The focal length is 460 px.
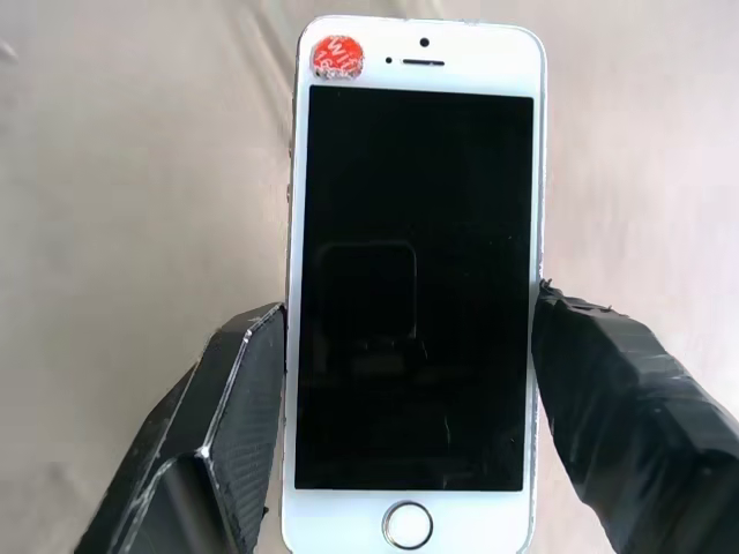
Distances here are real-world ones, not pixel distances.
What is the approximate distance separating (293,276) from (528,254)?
0.165 feet

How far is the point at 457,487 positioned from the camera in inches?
3.79

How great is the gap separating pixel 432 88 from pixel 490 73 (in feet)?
0.045

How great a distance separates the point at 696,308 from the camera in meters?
0.147

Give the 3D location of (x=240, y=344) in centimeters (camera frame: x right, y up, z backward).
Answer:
(-1.9, -1.1, -7.1)

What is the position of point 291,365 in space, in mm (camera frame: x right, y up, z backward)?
(-15, -19, -97)

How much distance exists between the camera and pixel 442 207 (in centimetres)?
9.9

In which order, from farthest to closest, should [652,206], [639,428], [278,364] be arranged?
[652,206] → [278,364] → [639,428]

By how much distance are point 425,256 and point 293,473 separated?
0.054 m

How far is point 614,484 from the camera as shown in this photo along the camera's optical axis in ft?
0.214

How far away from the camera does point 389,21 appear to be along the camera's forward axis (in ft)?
0.337

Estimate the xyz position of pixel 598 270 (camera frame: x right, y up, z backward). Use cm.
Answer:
(7.7, 0.2, -14.9)

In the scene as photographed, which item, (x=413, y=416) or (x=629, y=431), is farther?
(x=413, y=416)

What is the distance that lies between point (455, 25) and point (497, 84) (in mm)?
16

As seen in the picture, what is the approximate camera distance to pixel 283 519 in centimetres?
9.6

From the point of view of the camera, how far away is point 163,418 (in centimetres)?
6.1

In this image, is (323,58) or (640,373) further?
(323,58)

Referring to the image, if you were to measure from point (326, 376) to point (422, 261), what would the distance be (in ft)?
0.104

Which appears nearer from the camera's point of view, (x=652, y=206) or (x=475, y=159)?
(x=475, y=159)

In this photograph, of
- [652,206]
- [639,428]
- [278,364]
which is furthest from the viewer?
[652,206]

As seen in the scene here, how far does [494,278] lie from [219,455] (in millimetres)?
64

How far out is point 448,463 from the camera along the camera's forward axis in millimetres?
96

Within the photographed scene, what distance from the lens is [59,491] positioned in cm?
12.0
